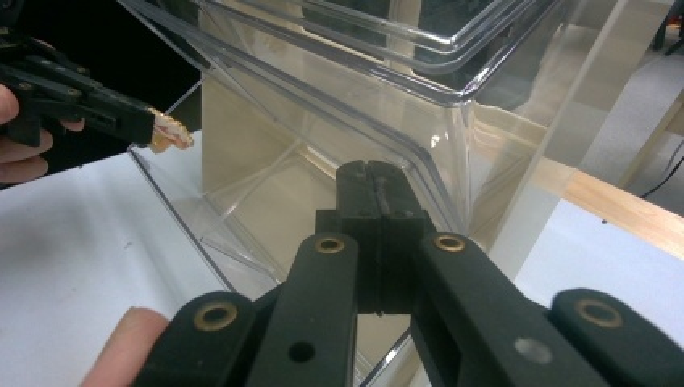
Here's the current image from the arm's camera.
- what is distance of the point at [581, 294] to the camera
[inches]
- 2.5 in
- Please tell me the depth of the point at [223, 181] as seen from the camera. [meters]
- 0.355 m
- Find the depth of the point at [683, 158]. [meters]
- 1.595 m
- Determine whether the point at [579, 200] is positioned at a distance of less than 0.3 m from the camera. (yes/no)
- no
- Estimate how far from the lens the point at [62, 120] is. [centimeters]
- 23.2 cm
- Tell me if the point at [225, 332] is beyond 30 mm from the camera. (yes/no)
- yes
